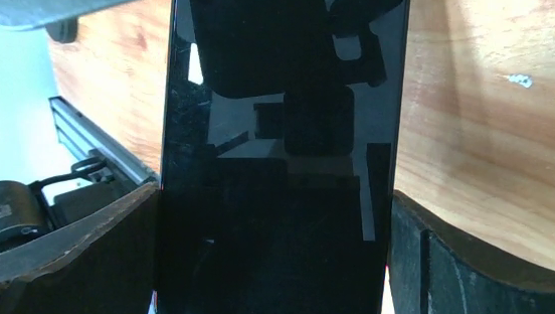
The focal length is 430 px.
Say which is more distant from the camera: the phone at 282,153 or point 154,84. point 154,84
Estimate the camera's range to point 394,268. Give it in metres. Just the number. 0.125
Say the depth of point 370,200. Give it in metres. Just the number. 0.127
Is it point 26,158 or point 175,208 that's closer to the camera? point 175,208
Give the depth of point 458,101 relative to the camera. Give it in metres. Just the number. 0.134
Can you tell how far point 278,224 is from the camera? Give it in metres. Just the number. 0.130
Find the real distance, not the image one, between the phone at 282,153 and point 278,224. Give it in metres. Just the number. 0.021
